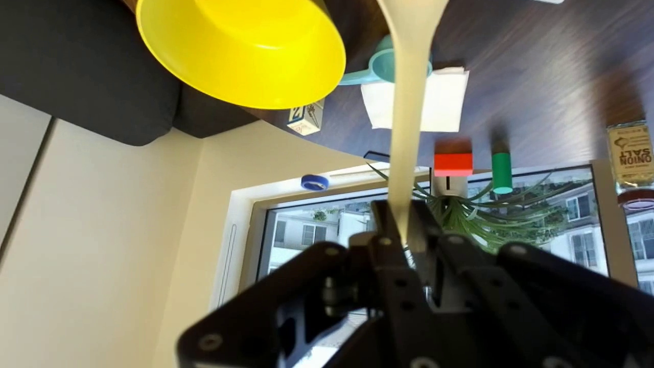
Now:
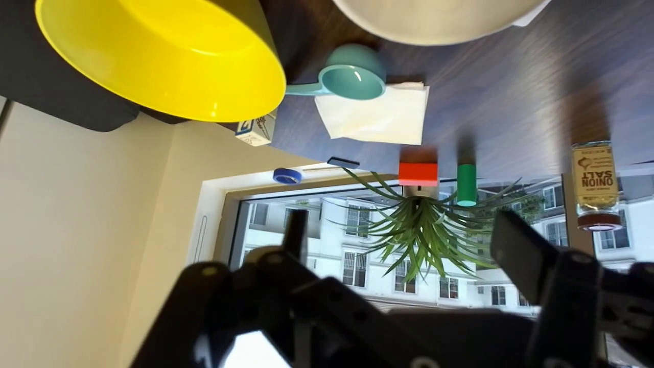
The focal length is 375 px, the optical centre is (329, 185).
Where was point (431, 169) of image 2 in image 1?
[466, 159]
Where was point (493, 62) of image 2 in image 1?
[531, 43]
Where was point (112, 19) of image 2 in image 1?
[189, 18]
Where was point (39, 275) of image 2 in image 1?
[80, 284]
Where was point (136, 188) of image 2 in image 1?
[168, 200]
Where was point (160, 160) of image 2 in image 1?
[190, 173]
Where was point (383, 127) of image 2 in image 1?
[422, 115]
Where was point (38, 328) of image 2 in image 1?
[78, 335]
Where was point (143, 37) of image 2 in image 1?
[213, 34]
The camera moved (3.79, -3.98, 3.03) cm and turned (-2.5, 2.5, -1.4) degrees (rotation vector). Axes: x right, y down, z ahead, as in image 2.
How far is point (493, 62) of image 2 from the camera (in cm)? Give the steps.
Match in image 1: (531, 43)
Lens distortion: small
Corrected for the turn = (531, 43) rotated by (2.5, -2.5, 1.4) degrees = (517, 32)
Disparity in y = 32 - 62 = -30 px
Pixels from centre = 32 - 185 = -153 px
Depth = (focal length * move down - pixels from centre * move ahead) / disparity = (375 * (-3.98) - (-153) * 3.03) / (-30) = (-1492.5 - (-463.59)) / (-30) = -1028.91 / (-30) = 34.3 cm
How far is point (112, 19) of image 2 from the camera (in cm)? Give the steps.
Match in image 1: (189, 18)
Lens distortion: small
Corrected for the turn = (189, 18) rotated by (2.5, -2.5, 1.4) degrees = (171, -9)
Disparity in x = 171 - 112 = 59 px
Pixels from centre = 171 - 329 = -158 px
Depth = (focal length * move right - pixels from centre * move ahead) / disparity = (375 * 3.79 - (-158) * 3.03) / 59 = (1421.25 - (-478.74)) / 59 = 1899.99 / 59 = 32.2 cm
